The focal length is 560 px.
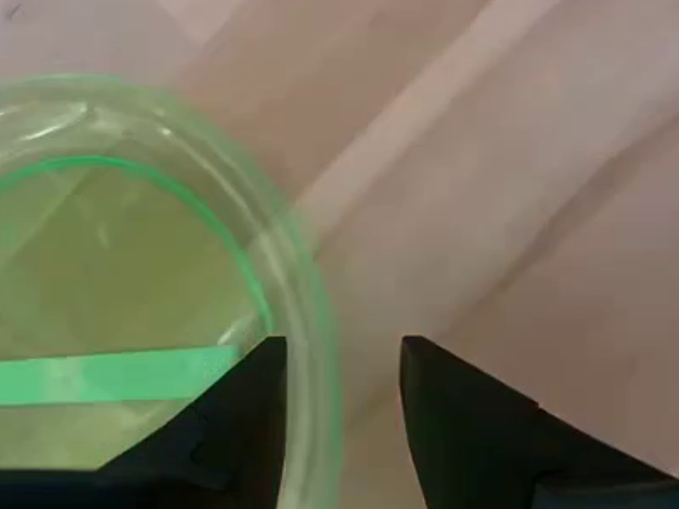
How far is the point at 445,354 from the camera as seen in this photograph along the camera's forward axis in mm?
97

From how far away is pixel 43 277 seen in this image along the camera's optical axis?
0.145 m

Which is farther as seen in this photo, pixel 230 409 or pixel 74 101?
pixel 74 101

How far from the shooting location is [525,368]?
119mm

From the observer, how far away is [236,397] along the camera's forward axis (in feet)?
0.246

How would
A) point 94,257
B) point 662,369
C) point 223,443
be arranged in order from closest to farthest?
point 223,443 < point 662,369 < point 94,257

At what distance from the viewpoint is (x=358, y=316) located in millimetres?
127

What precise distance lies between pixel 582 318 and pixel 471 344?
2.3 centimetres

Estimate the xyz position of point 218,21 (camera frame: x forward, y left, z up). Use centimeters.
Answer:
(14.3, 3.2, 6.1)

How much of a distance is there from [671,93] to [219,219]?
102mm

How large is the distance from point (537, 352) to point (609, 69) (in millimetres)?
62

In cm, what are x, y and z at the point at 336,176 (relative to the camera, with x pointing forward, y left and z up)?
(13.2, 0.1, 1.8)

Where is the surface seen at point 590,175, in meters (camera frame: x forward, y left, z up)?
(0.121, -0.052, 0.017)

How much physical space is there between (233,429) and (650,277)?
0.304ft

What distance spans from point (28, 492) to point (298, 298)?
0.098 meters

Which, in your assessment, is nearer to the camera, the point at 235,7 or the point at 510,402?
the point at 510,402

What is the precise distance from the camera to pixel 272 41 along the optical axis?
139 millimetres

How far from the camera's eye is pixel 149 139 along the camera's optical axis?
0.466 feet

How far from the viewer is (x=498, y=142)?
12.6 cm

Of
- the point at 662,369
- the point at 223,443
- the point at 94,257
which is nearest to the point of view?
the point at 223,443

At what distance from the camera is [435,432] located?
0.282 feet

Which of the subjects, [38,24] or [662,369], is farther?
[38,24]

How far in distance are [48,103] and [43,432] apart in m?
0.091
